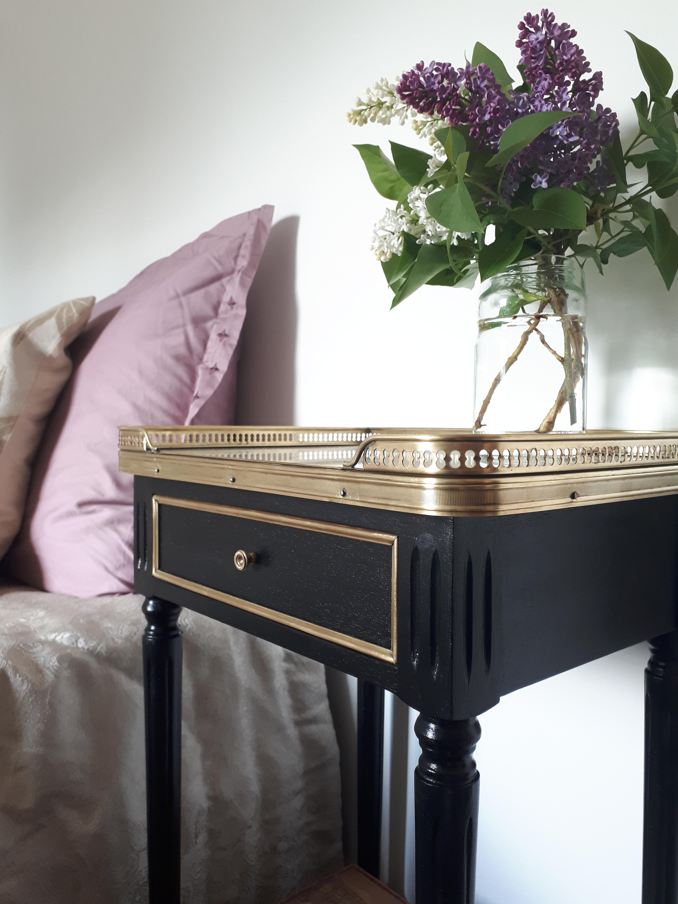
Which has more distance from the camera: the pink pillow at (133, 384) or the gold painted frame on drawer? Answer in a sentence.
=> It's the pink pillow.
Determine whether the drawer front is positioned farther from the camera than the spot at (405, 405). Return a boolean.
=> false
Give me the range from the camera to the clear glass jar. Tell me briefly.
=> Approximately 0.82 metres.
